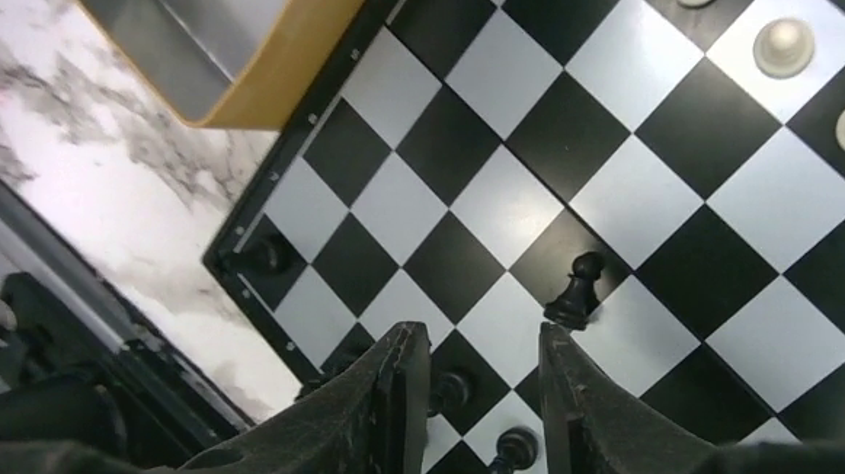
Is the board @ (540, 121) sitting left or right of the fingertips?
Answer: right
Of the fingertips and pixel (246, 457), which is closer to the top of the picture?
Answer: the fingertips
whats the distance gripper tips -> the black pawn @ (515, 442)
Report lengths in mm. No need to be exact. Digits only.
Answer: 96
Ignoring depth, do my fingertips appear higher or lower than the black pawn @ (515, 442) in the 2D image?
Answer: higher
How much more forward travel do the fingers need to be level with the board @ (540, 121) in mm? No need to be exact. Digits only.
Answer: 90
